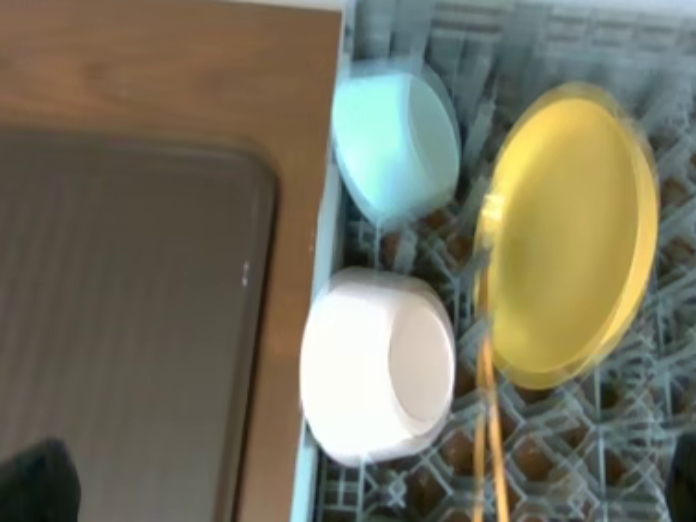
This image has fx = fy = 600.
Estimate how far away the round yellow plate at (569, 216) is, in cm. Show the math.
Real size ≈ 18.5 cm
Edge pixels: (568, 85), (568, 375)
Size in the image = 375 − 85 = 290 px
Distance = focal length × real size ÷ size in the image = 600 × 18.5 ÷ 290 = 38.3 cm
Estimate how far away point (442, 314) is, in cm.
40.3
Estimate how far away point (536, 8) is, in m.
0.474
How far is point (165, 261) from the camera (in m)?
0.483
